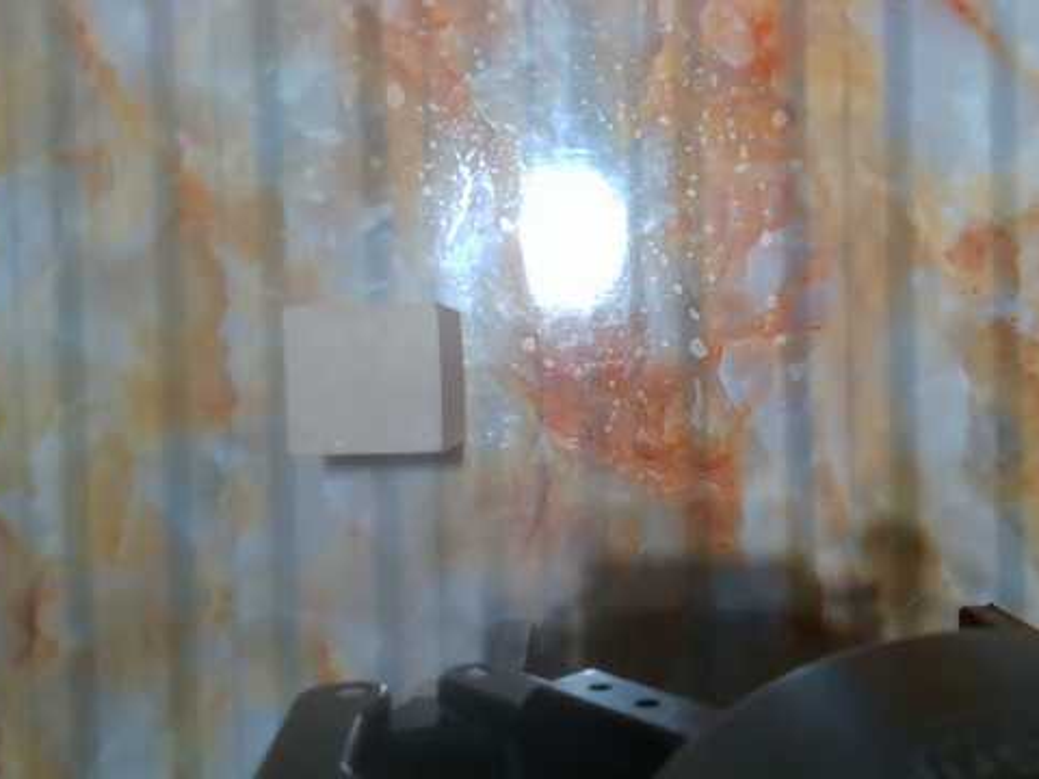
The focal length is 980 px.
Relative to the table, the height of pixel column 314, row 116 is 0 cm.
